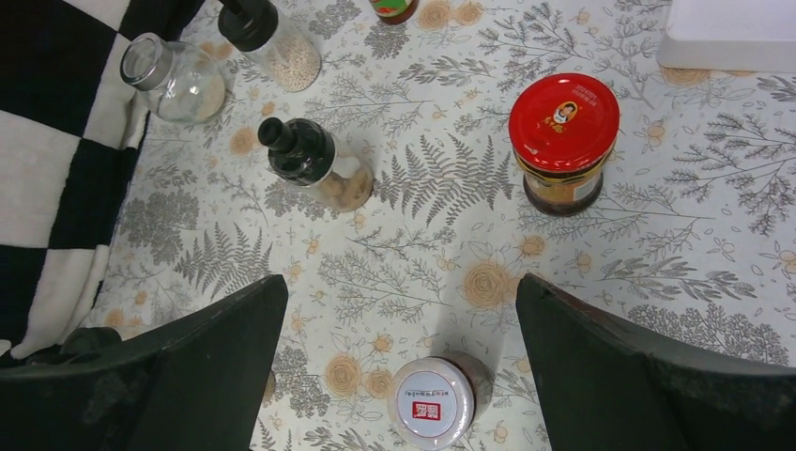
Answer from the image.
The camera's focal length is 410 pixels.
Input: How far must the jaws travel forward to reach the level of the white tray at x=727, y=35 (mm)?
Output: 236 millimetres
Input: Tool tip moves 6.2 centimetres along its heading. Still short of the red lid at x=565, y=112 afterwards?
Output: yes
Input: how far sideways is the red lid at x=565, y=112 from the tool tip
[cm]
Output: right 10.2 centimetres
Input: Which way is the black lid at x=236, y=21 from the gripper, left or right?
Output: left
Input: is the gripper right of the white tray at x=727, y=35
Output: no
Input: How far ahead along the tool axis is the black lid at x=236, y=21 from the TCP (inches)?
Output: 14.1 inches
